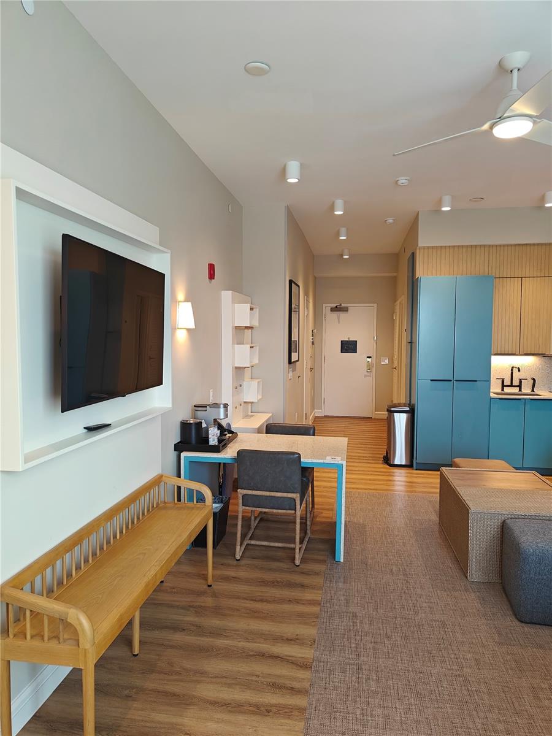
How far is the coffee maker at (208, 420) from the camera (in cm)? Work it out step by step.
Edge pixels: (192, 412), (228, 412)
Real span ≈ 31.3 cm
Span in pixels = 228 - 192 = 36 px
Focal length ≈ 510 px
Depth = focal length * real span / span in pixels = 510 * 31.3 / 36 = 443.4 cm
